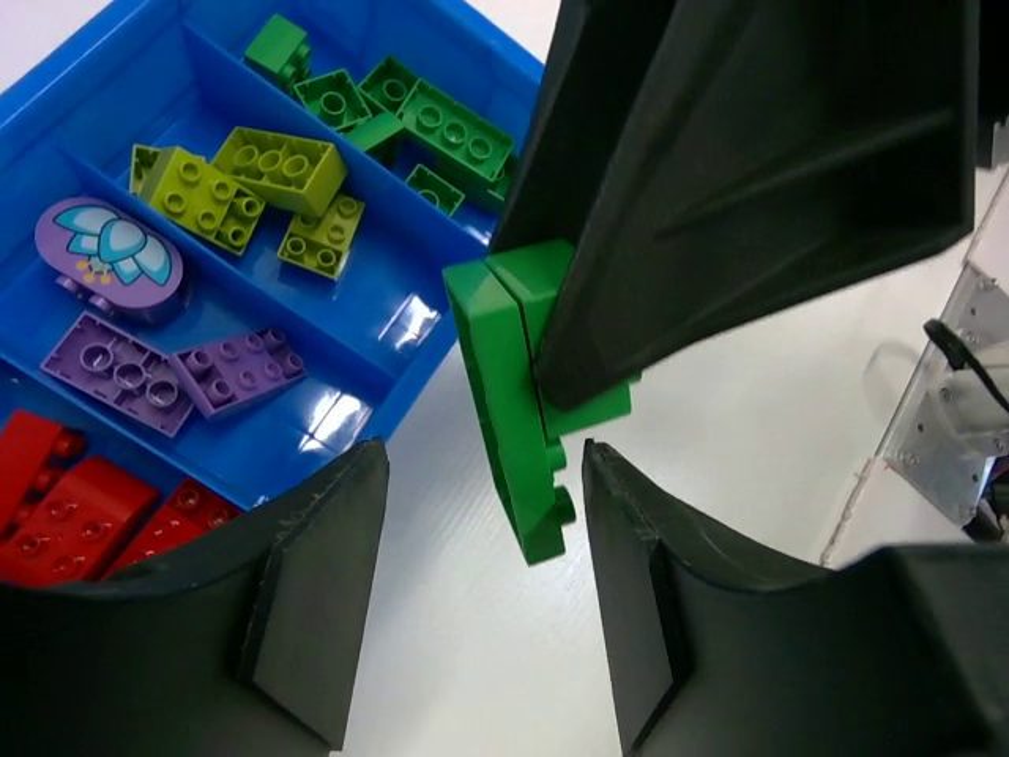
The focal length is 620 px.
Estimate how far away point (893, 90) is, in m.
0.101
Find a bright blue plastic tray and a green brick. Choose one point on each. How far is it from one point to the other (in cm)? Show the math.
Bright blue plastic tray: at (152, 74), depth ≈ 28.7 cm
Green brick: at (295, 172), depth ≈ 30.9 cm
Offset in the image plane ≈ 7.1 cm
Depth offset = 30.9 − 28.7 = 2.2 cm
Straight-line distance = √(offset in the image plane² + depth offset²) = √(7.1² + 2.2²) = 7.4 cm
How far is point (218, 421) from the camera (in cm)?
30.7
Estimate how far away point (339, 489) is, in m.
0.112
